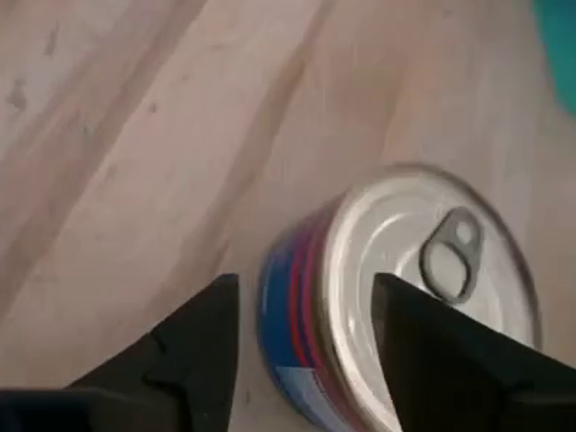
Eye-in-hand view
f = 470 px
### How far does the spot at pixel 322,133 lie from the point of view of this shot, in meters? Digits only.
0.188

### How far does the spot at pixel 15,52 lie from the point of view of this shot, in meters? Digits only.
0.133

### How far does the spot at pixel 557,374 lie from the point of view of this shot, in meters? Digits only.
0.063

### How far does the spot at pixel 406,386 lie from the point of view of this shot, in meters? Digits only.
0.087

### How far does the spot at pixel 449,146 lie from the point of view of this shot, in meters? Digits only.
0.228

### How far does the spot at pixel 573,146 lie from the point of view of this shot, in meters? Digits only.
0.291

